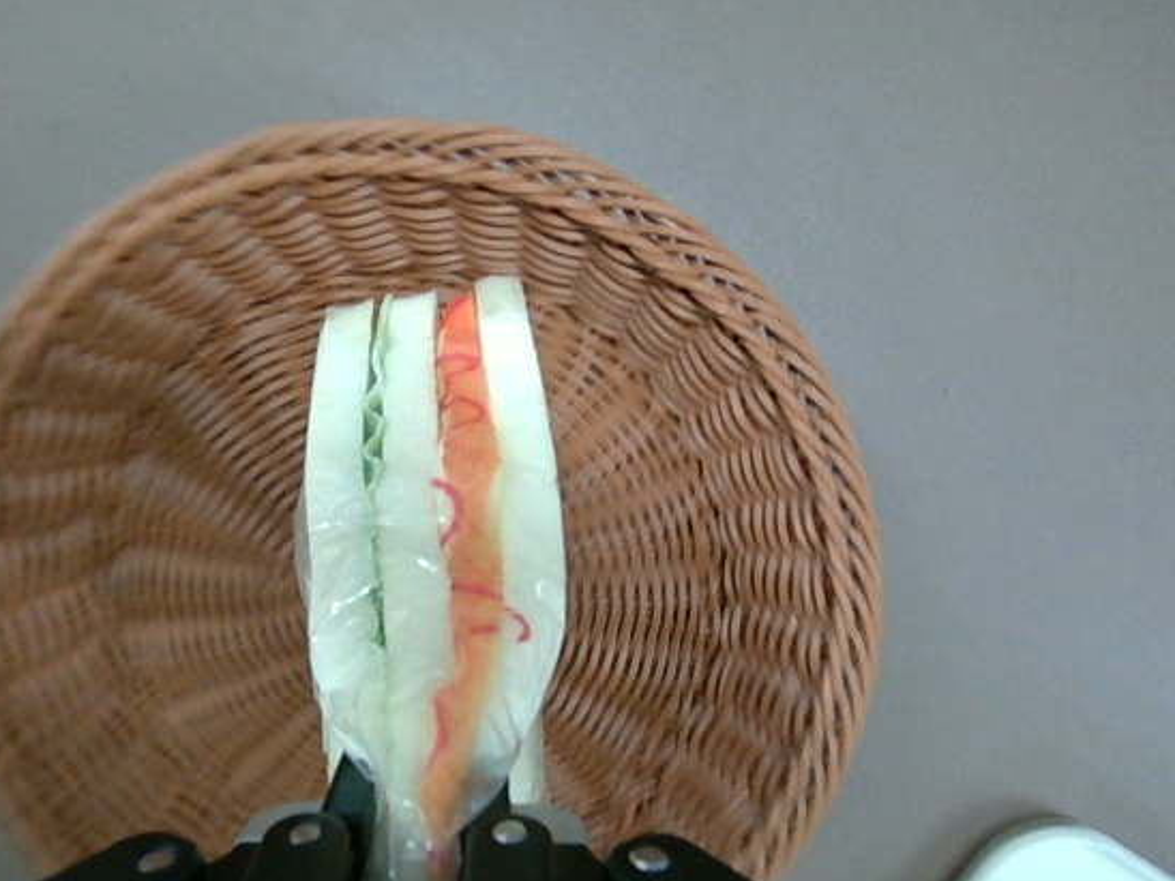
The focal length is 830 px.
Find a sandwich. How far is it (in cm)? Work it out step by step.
Position in the image: (429, 622)
Endpoints: (309, 657), (565, 630)
Apparent size = sqrt((565 - 309)**2 + (657 - 630)**2) = 257 px
Physical size ~ 4.2 cm
Depth = focal length * physical size / apparent size = 830 * 4.2 / 257 = 13.6 cm
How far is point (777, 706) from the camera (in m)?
0.269
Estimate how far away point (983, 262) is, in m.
0.285
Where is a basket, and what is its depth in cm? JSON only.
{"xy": [704, 558], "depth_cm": 29.1}
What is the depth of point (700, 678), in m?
0.298
